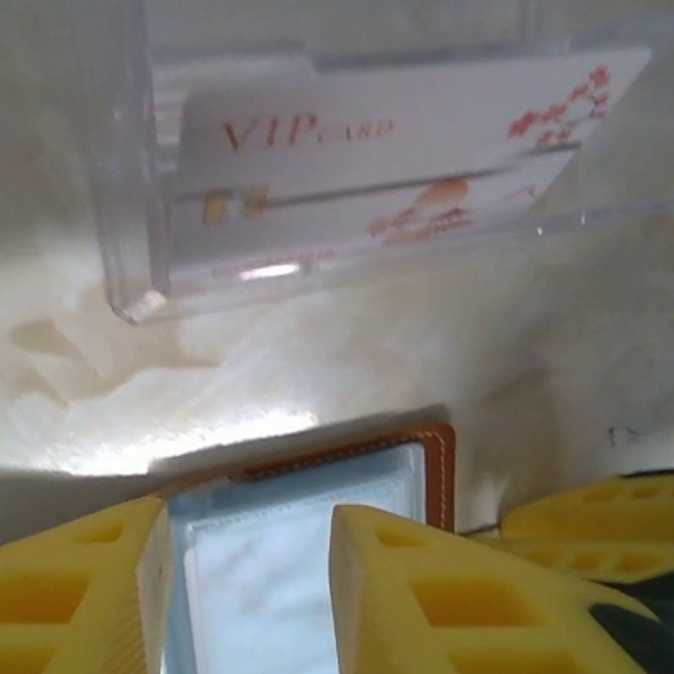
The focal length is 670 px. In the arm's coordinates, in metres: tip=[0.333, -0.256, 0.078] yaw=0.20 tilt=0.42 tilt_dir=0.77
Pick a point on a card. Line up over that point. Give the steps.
Card: pixel (394, 134)
Going straight down, the gripper lands at: (153, 383)
Gap right in the image ≈ 0.034 m
Gap up in the image ≈ 0.055 m
Image right, in the arm's axes = (cos(yaw), sin(yaw)) = (cos(0.20), sin(0.20)) = (0.980, 0.199)
Image up, in the arm's axes = (-sin(yaw), cos(yaw)) = (-0.199, 0.980)
Move = gap right × image right + gap up × image up = 0.034 × (0.980, 0.199) + 0.055 × (-0.199, 0.980) = (0.022, 0.061) m
New position = tip + move = (0.333, -0.256) + (0.022, 0.061) = (0.355, -0.195) m
Distance to move = √(0.022² + 0.061²) = 0.065 m
Lined up to begin with (within 0.02 m)? 0.065 ≥ 0.02, so no
